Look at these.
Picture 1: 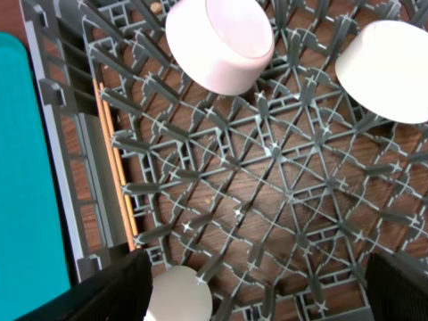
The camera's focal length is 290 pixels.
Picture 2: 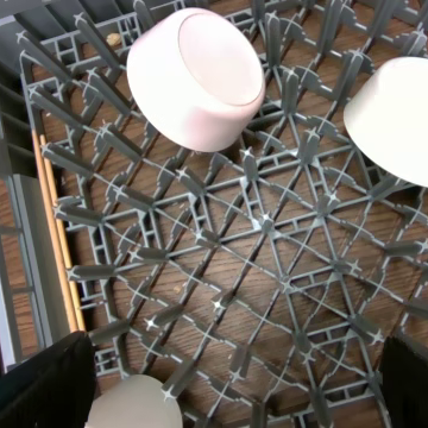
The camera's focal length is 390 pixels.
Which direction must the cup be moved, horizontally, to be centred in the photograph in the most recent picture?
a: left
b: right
a
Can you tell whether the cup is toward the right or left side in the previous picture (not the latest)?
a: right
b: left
a
